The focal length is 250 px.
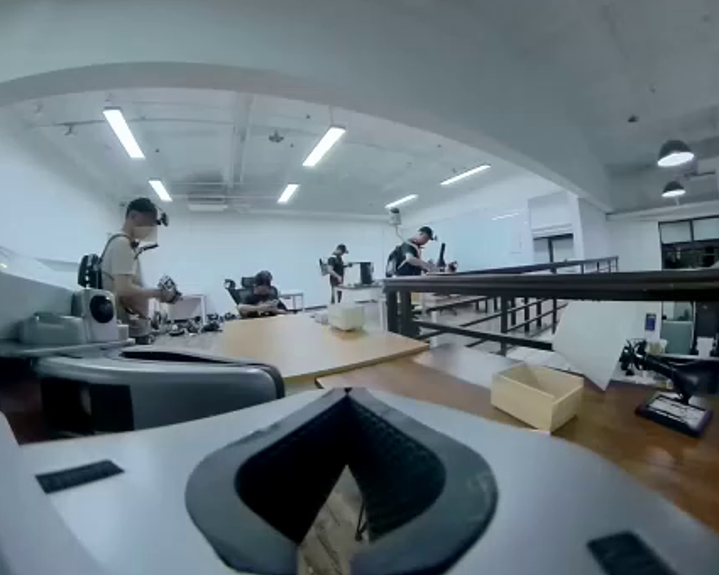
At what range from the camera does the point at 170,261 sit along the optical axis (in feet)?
16.227

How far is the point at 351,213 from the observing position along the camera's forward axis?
5.826 m

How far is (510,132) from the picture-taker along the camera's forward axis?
2138 millimetres

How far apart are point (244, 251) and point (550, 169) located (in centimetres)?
573.6

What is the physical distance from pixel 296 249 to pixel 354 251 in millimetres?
1314

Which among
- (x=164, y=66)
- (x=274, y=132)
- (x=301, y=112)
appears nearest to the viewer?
(x=164, y=66)

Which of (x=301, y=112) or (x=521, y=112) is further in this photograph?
(x=301, y=112)

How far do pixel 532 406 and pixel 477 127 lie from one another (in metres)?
2.332

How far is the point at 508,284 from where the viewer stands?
821 millimetres

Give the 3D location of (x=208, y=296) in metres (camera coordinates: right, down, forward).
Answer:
(-3.337, 0.241, 5.224)

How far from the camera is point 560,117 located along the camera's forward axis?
2.511 m

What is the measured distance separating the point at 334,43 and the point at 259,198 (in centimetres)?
470.7

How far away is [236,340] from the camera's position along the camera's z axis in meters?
1.182

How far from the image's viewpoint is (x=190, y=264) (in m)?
5.094

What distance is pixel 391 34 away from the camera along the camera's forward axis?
54.09 inches

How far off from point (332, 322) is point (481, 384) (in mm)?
879

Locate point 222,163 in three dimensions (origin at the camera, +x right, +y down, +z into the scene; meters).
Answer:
(-2.613, -2.349, 4.213)

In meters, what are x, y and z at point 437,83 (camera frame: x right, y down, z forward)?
(0.630, -1.600, 1.647)

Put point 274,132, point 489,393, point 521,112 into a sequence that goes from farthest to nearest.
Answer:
point 274,132, point 521,112, point 489,393

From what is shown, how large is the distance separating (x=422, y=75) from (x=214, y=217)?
206.64 inches

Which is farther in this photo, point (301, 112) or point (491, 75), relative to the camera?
point (301, 112)

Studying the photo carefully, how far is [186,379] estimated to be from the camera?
8.4 cm
